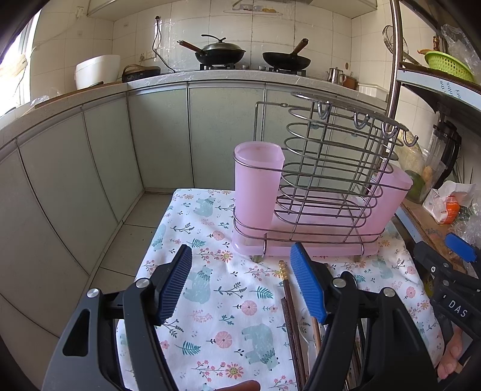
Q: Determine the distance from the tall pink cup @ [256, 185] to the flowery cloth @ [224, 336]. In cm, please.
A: Straight line: 19.0 centimeters.
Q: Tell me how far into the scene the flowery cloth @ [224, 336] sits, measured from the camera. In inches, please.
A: It's about 7.1 inches away.
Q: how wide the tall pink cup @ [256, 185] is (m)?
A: It measures about 0.053 meters.
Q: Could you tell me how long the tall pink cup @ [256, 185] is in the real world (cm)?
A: I'd put the tall pink cup @ [256, 185] at 13.6 centimeters.
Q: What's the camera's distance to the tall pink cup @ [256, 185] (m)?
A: I'd estimate 0.213 meters.
